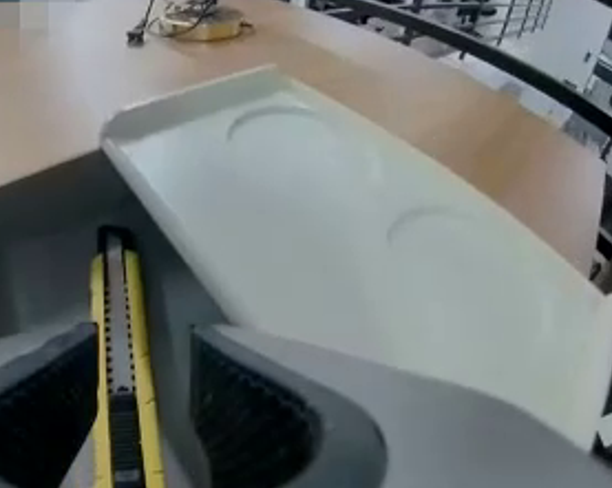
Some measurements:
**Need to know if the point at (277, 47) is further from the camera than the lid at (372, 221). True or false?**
true

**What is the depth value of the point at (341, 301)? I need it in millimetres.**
132

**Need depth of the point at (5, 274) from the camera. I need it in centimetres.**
14.6

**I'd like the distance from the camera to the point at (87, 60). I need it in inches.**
13.2

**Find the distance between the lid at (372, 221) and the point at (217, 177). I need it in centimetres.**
7.3

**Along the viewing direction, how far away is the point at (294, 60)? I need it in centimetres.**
44.1

